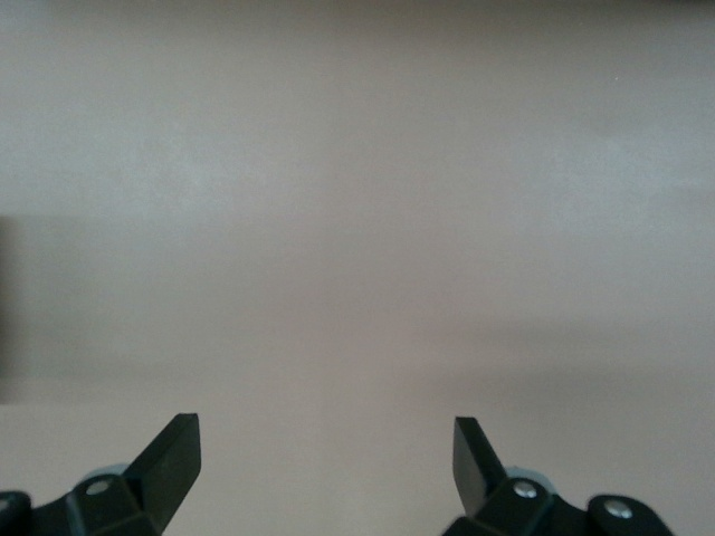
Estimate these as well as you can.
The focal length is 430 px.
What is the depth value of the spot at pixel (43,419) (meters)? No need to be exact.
Roughly 0.58m from the viewpoint.
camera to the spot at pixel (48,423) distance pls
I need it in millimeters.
Estimated at 576mm.
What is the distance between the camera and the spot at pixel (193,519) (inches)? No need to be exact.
It's roughly 23in from the lens.
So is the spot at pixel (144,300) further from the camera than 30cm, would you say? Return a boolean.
True
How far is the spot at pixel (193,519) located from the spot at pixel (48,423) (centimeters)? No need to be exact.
About 23cm, straight-line.
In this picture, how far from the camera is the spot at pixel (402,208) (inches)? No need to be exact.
Close to 22in.
